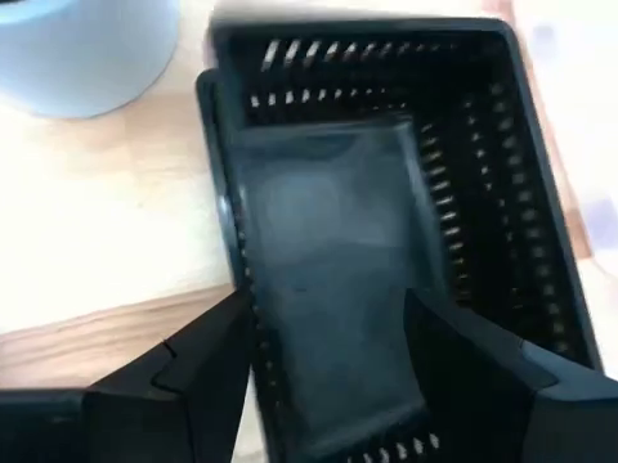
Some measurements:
the top black basket at pixel (389, 154) minus the point at (214, 124) depth (cm):
7.0
spatial distance the point at (317, 62) to the top black basket at pixel (389, 154) (cm):
7.1
distant one of the point at (607, 363), the point at (317, 62):
point at (607, 363)
depth of the point at (457, 392) (cm):
8.0
real distance the point at (556, 25) to the point at (406, 25) (cm):
16.7
